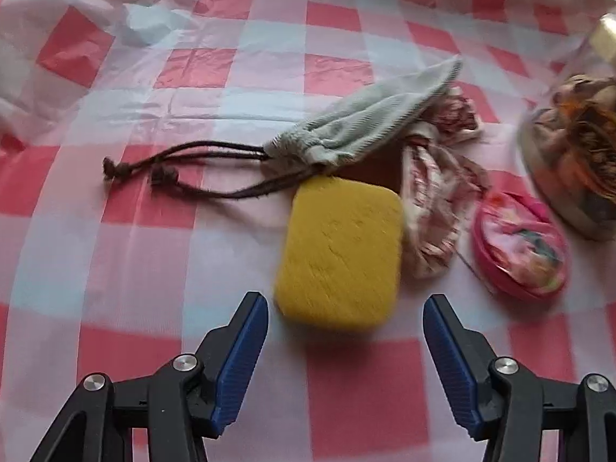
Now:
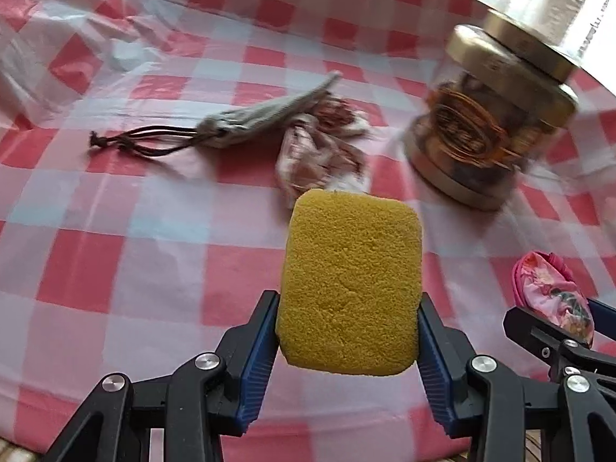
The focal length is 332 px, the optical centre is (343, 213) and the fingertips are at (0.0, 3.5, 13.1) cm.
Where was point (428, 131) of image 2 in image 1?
[560, 145]
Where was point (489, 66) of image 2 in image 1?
out of view
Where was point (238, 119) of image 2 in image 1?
[336, 138]
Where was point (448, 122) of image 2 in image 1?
[596, 147]
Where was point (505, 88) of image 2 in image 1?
out of view
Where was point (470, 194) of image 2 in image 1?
[594, 226]
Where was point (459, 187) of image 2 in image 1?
[585, 218]
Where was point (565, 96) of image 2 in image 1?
out of view
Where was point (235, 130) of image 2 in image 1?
[337, 161]
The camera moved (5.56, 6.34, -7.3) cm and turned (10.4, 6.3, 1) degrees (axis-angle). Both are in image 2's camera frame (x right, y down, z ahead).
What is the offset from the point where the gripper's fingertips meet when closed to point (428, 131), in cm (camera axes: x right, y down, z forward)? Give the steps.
Same point in image 1: (560, 145)
Lens distortion: too large to triangulate
Depth ≈ 29.1 cm
Right of the camera ≈ 7.8 cm
Down from the camera ≈ -7.4 cm
From the fingertips = (right, down, depth) - fingertips = (7.8, -7.4, 29.1) - (0.0, 3.5, 13.1) = (7.8, -10.9, 16.0) cm
Is that point where the fingertips would close? no
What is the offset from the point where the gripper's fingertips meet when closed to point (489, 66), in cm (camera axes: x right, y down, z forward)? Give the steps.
Same point in image 1: out of view, so can't triangulate
Depth ≈ 21.9 cm
Right of the camera ≈ 11.2 cm
Down from the camera ≈ -11.2 cm
From the fingertips = (right, down, depth) - fingertips = (11.2, -11.2, 21.9) - (0.0, 3.5, 13.1) = (11.2, -14.7, 8.8) cm
Is that point where the fingertips would close? no
